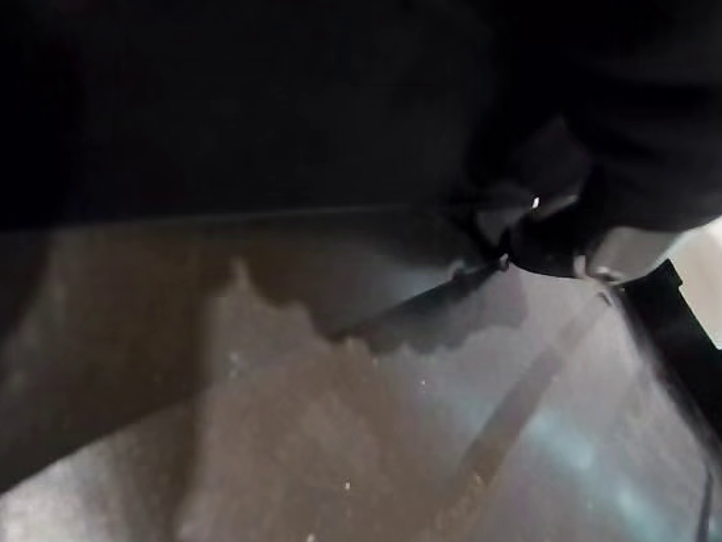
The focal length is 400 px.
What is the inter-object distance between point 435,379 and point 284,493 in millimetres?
30

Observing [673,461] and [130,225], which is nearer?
[130,225]

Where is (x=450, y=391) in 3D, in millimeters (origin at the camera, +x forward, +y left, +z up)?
(64, -15, -20)

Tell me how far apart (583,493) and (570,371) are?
0.089 ft

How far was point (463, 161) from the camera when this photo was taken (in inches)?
2.67

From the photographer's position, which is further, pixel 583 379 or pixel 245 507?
pixel 583 379

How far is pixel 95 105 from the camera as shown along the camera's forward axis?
0.037m

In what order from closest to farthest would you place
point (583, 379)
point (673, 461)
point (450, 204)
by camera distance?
point (450, 204) → point (583, 379) → point (673, 461)

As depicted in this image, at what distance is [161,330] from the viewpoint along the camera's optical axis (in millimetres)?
42

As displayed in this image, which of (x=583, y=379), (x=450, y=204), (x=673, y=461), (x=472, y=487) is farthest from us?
(x=673, y=461)

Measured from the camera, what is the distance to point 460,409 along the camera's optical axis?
0.064 meters

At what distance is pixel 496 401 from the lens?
7.1 centimetres

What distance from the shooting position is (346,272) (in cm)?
6.1

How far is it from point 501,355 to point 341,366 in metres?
0.039

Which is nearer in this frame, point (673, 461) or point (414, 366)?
point (414, 366)

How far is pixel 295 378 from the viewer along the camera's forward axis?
0.049m

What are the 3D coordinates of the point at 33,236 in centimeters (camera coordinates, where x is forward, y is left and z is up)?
(3.9, 3.2, 0.3)

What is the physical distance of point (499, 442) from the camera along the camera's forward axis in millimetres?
66

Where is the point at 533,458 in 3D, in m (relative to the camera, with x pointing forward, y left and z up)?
(0.071, -0.032, -0.034)

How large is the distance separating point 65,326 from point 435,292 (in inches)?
2.14

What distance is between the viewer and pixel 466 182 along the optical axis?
74mm

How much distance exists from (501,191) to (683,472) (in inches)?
5.30

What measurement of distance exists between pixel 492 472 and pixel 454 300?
1.17 inches
